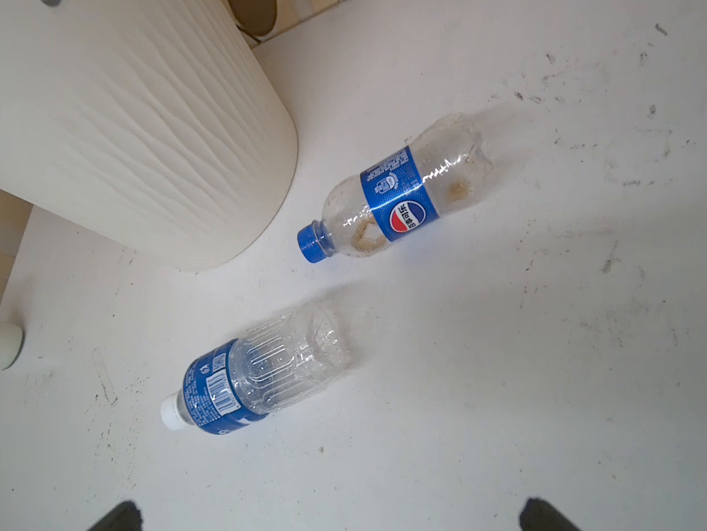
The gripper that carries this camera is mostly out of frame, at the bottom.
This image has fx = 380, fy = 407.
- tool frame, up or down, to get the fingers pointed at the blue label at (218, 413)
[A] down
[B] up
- [A] down
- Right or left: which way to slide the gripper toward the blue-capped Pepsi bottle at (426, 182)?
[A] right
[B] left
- [A] right
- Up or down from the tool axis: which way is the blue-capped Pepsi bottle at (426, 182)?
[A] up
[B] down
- [A] up
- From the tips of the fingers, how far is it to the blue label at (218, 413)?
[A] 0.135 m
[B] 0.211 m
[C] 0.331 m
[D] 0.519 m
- [B] 0.211 m
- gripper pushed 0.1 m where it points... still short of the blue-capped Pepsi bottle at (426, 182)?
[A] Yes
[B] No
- [A] Yes
